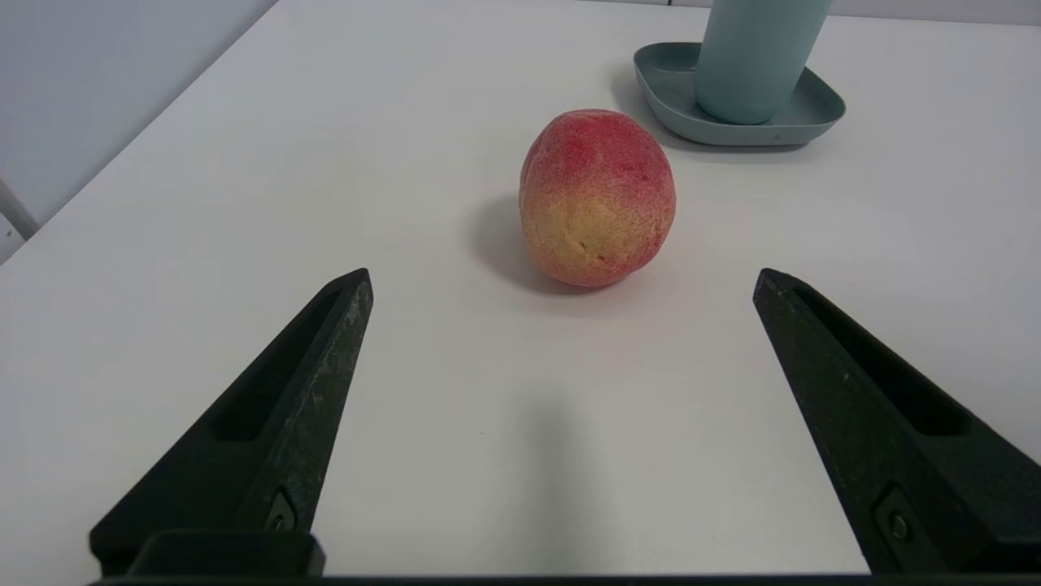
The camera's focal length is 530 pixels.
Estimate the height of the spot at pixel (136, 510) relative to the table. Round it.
11 cm
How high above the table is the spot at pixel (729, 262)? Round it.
0 cm
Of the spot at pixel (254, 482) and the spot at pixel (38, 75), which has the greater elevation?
the spot at pixel (254, 482)
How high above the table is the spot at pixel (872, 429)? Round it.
10 cm
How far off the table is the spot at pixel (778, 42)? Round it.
6 cm
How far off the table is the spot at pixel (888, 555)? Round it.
9 cm
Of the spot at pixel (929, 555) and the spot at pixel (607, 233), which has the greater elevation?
the spot at pixel (929, 555)
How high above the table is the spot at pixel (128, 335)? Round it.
0 cm
